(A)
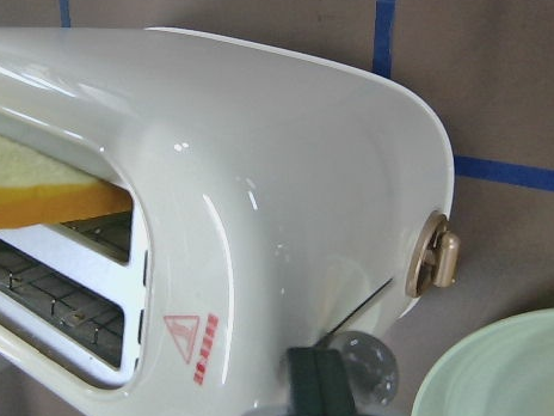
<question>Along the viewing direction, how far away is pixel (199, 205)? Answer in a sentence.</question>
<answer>It's 15.0 centimeters away.</answer>
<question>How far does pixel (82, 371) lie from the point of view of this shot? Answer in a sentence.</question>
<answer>I'd estimate 20.8 centimeters.</answer>
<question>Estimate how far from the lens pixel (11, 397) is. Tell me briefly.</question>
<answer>Looks like 63.6 centimeters.</answer>
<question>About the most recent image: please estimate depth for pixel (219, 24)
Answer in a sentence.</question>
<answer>I'd estimate 32.3 centimeters.</answer>
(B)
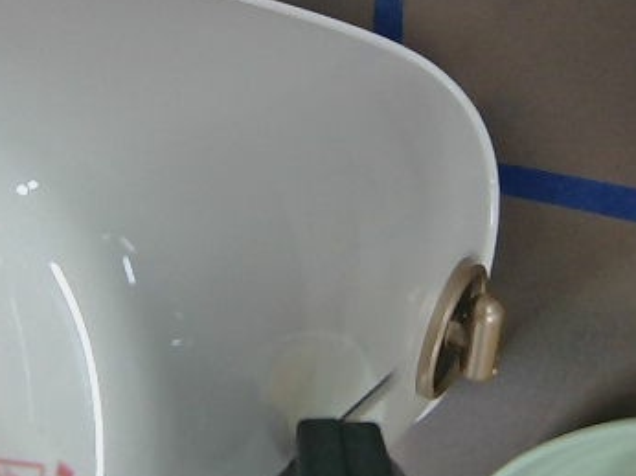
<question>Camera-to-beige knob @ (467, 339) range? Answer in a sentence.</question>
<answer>The depth is 23.1 centimeters.</answer>
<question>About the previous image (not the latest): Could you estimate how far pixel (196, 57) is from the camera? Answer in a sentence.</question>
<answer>I'd say 22.9 centimeters.</answer>
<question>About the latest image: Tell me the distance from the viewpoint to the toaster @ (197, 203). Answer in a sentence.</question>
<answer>I'd estimate 15.1 centimeters.</answer>
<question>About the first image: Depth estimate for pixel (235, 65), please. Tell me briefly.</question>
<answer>About 22.7 centimeters from the camera.</answer>
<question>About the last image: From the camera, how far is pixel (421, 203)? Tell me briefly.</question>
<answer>Maybe 20.9 centimeters.</answer>
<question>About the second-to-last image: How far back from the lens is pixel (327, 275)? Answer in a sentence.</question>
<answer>It's roughly 16.7 centimeters from the lens.</answer>
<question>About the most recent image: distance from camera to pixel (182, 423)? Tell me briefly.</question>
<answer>Roughly 14.3 centimeters from the viewpoint.</answer>
